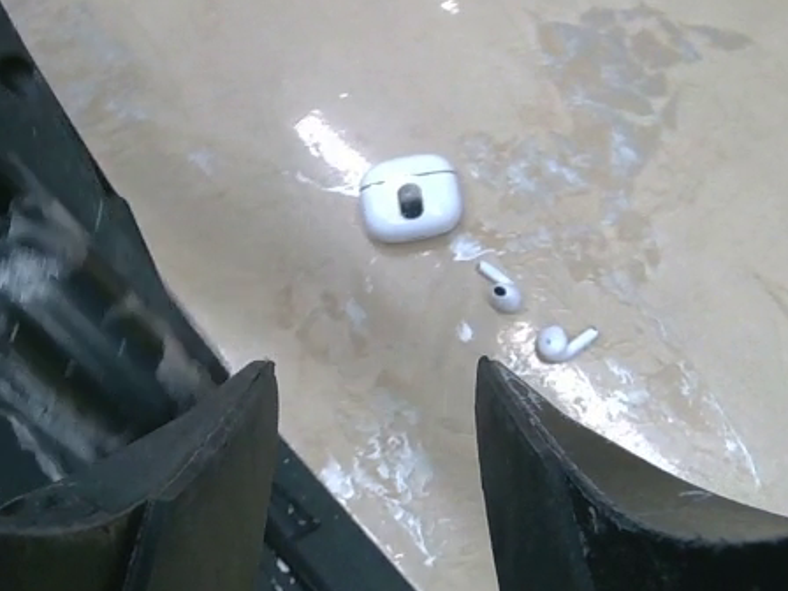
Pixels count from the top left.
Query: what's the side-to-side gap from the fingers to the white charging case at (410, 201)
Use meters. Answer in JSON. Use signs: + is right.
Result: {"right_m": 0.017}
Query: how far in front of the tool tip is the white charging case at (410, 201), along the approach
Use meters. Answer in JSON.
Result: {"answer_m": 0.184}
